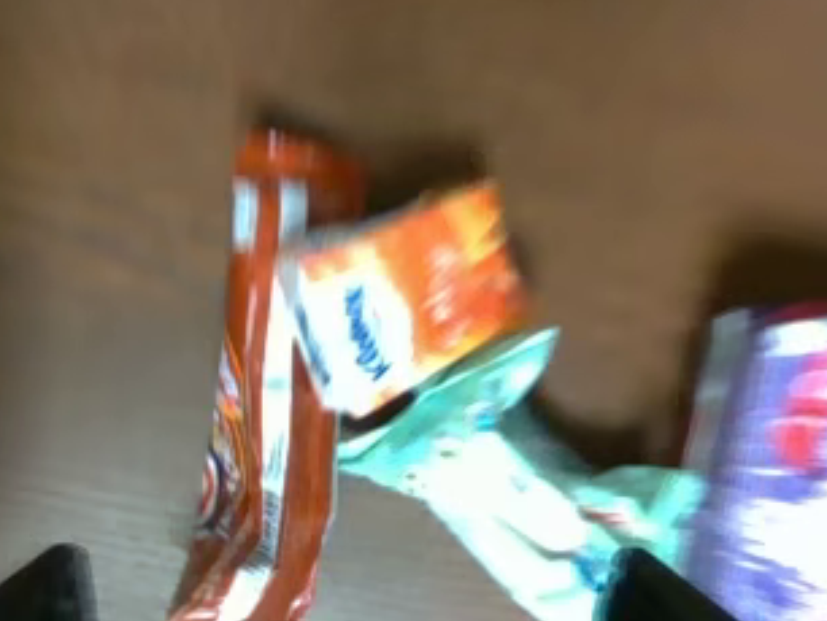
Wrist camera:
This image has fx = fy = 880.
### To help someone find the brown snack bar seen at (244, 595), should I tell them to look right of the small orange packet seen at (401, 290) in the image? Format: JSON
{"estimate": "no"}

### If you read the image row by row starting at the bottom edge, which of the brown snack bar or the small orange packet seen at (401, 290) comes up first? Format: JSON
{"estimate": "the brown snack bar"}

### Would a leftward swipe starting at the small orange packet seen at (401, 290), as seen by the camera, head toward the brown snack bar? Format: JSON
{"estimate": "yes"}

### After turning the picture upside down, would the small orange packet seen at (401, 290) end up nearer the top edge than the brown snack bar? Format: JSON
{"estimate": "no"}

